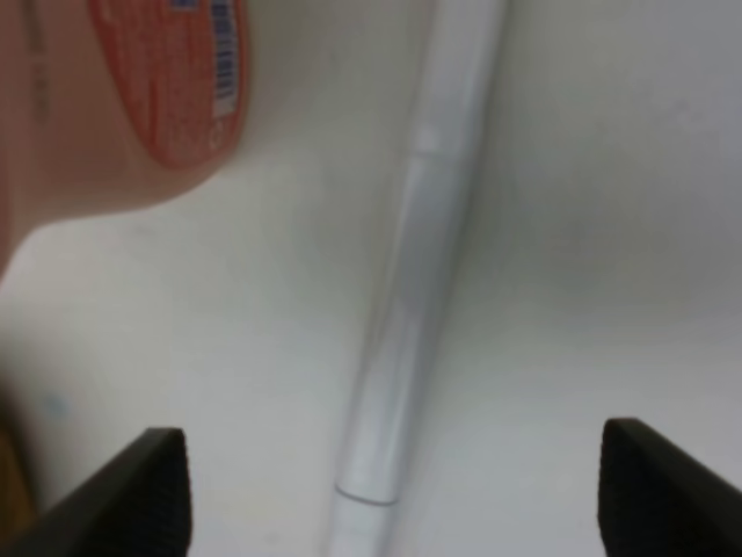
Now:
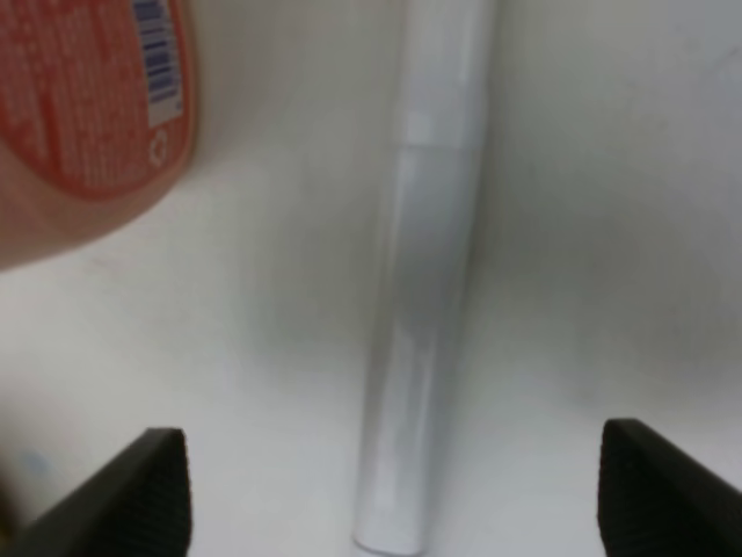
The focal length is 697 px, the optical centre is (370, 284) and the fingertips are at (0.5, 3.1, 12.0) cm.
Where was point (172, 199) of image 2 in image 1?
[215, 180]
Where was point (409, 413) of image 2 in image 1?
[394, 380]
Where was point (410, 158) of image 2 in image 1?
[418, 163]
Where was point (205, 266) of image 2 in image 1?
[233, 241]
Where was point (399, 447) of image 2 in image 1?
[382, 411]
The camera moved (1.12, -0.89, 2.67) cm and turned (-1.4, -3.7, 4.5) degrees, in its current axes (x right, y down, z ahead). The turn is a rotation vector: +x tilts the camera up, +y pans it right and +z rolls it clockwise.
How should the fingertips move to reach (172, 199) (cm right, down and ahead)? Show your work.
Match in image 1: (215, 180)
Lens distortion: small
Without the rotation = (215, 180) rotated by (1.4, 3.7, -4.5) degrees = (253, 175)
Disparity in x = 253 - 172 = 81 px
Pixels from centre = 253 - 370 = -117 px
Depth = (focal length * move right - pixels from centre * move ahead) / disparity = (697 * 1.12 - (-117) * 2.67) / 81 = (780.64 - (-312.39)) / 81 = 1093.03 / 81 = 13.5 cm
Right of the camera = (x - centre x) * depth / focal length = (172 - 370) * 13.5 / 697 = -3.8 cm
Down from the camera = (y - centre y) * depth / focal length = (199 - 284) * 13.5 / 697 = -1.6 cm
From the fingertips = (right, down, depth) - fingertips = (-3.8, -1.6, 13.5) - (0.5, 3.1, 12.0) = (-4.3, -4.7, 1.5) cm
Would the fingertips close on that exact spot? no
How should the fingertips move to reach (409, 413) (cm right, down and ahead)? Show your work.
Match in image 1: (394, 380)
Lens distortion: small
Without the rotation = (394, 380) rotated by (1.4, 3.7, -4.5) degrees = (446, 359)
Disparity in y = 359 - 413 = -54 px
Pixels from centre = 359 - 284 = 75 px
Depth = (focal length * move down - pixels from centre * move ahead) / disparity = (697 * (-0.89) - 75 * 2.67) / (-54) = (-620.33 - 200.25) / (-54) = -820.58 / (-54) = 15.2 cm
Right of the camera = (x - centre x) * depth / focal length = (409 - 370) * 15.2 / 697 = 0.9 cm
Down from the camera = (y - centre y) * depth / focal length = (413 - 284) * 15.2 / 697 = 2.8 cm
From the fingertips = (right, down, depth) - fingertips = (0.9, 2.8, 15.2) - (0.5, 3.1, 12.0) = (0.4, -0.3, 3.2) cm
Would the fingertips close on that exact spot? no
